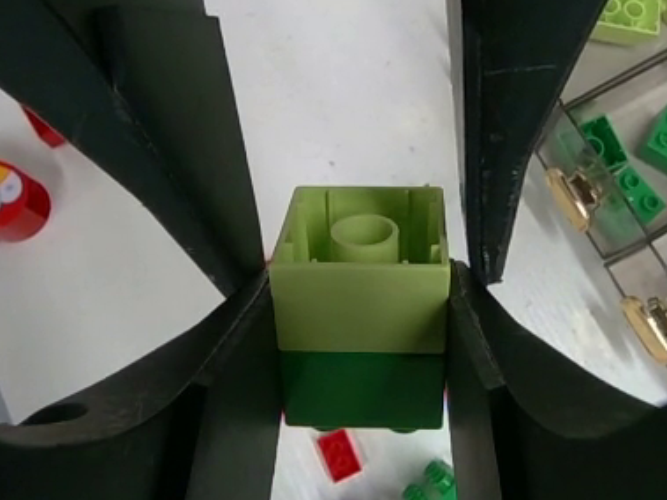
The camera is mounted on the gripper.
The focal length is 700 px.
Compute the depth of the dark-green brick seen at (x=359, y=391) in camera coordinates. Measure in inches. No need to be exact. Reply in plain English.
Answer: The camera is separated from the dark-green brick seen at (x=359, y=391) by 6 in.
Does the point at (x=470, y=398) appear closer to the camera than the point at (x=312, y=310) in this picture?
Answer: yes
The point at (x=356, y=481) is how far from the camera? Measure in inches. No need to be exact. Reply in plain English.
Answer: Along the camera's viewing axis, the point at (x=356, y=481) is 15 in out.
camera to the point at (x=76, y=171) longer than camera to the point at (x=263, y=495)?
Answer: yes
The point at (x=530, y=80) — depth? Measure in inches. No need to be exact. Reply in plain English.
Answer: The range from the camera to the point at (x=530, y=80) is 4 in.
